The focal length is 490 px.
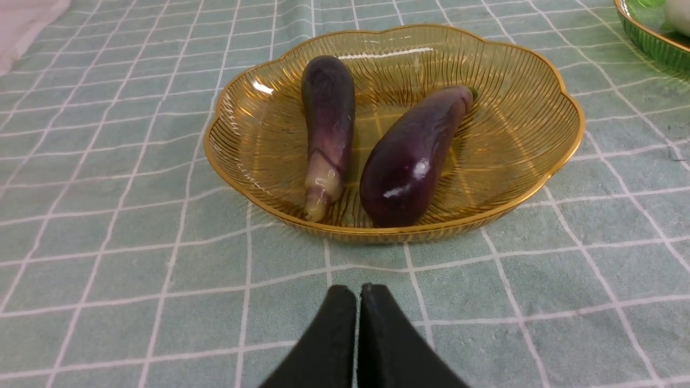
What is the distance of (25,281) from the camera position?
0.953 ft

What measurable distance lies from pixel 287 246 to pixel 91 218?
140 mm

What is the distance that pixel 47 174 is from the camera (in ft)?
1.209

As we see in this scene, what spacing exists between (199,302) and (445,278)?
13.6 cm

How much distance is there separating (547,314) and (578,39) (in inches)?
12.71

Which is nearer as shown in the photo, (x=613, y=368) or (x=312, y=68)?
(x=613, y=368)

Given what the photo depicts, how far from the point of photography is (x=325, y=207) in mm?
296

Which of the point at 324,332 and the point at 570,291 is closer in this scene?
the point at 324,332

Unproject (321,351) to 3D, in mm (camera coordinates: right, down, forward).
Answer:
(-4, 26, 84)

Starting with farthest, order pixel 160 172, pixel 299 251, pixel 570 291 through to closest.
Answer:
pixel 160 172 → pixel 299 251 → pixel 570 291

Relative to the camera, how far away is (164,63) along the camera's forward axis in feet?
1.621

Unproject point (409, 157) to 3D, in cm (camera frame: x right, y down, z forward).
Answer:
(3.6, -2.4, 27.8)

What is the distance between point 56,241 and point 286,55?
0.721 feet

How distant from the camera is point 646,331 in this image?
0.235m

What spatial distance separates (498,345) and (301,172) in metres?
0.176

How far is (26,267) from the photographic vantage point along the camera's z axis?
0.299 m

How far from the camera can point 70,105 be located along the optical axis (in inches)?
17.50

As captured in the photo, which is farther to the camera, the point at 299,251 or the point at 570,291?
the point at 299,251

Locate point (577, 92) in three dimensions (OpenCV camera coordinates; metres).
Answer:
(0.184, -0.086, 0.393)

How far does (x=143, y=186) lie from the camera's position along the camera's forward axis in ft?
1.142

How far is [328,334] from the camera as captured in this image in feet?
0.297

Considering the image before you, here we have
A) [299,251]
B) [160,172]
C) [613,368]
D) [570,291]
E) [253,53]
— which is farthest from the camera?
[253,53]

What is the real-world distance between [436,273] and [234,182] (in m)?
0.129
